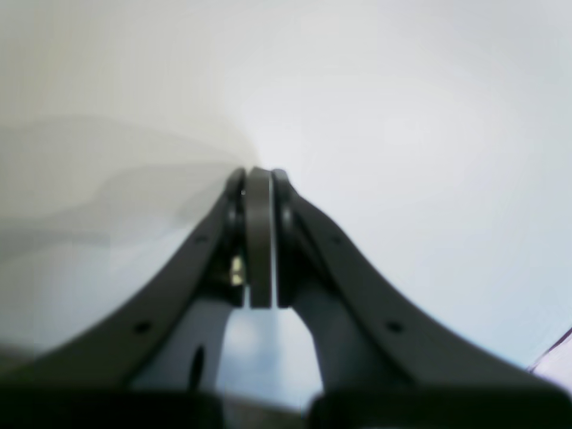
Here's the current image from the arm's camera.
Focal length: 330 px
- depth order the spot at pixel x=285, y=217 vs the spot at pixel x=87, y=242 - farther: the spot at pixel x=87, y=242
- the spot at pixel x=146, y=112 z-depth: 10.7 cm
- depth at the spot at pixel x=126, y=128: 10.7 cm
- the spot at pixel x=222, y=63 depth value: 11.1 cm
- lens-to-spot at pixel x=161, y=176 distance: 11.9 cm
- the spot at pixel x=72, y=280 camera distance: 12.2 cm
- the spot at pixel x=222, y=63 → the spot at pixel x=161, y=176 length: 4.6 cm
